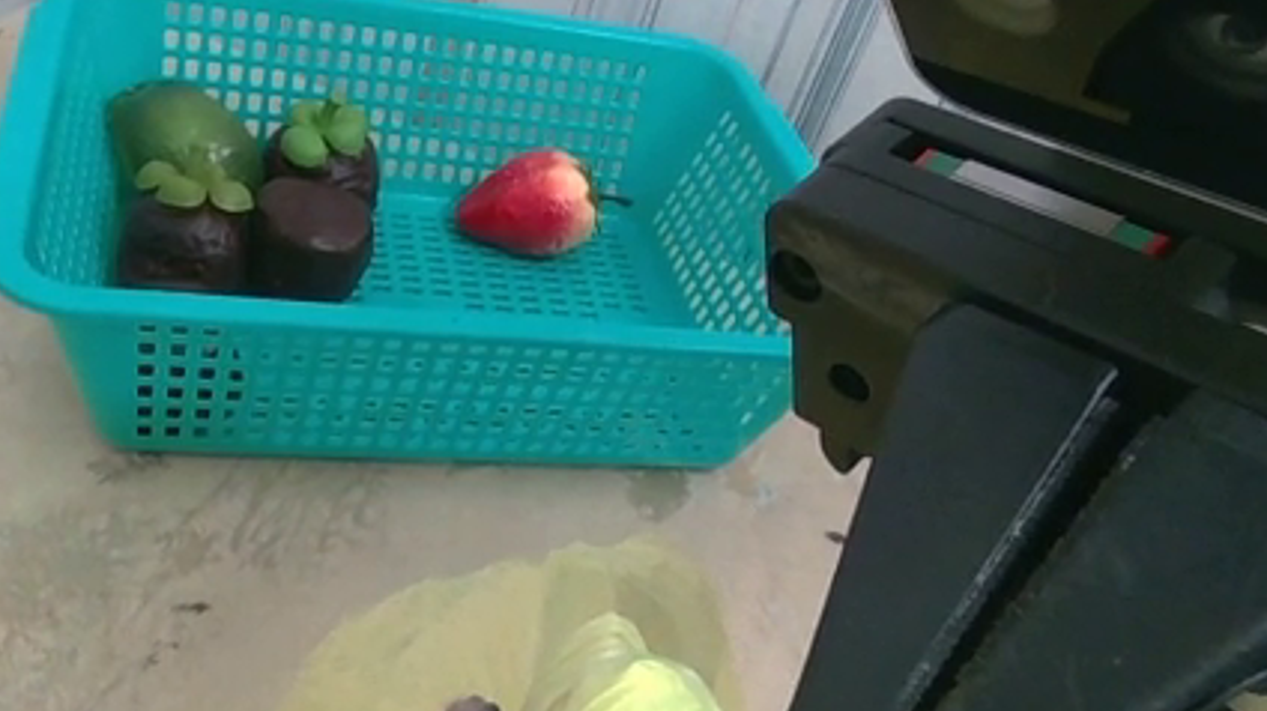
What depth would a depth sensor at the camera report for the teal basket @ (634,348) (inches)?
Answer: 16.7in
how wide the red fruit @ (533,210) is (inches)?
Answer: 2.8in
